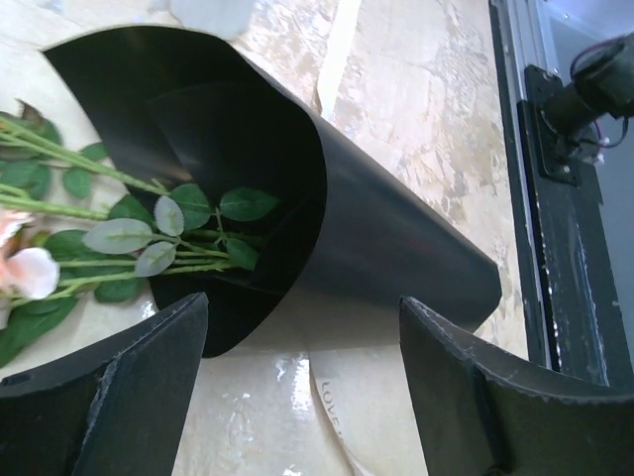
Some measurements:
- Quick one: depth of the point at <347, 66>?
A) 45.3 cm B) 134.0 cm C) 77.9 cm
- A
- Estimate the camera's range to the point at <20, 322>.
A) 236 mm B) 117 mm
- A
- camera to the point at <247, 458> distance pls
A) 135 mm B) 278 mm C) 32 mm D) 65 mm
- B
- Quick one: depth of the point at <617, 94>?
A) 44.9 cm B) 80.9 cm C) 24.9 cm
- A
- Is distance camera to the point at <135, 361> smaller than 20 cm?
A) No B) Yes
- B
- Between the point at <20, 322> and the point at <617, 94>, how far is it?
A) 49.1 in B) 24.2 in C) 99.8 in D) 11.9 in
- B
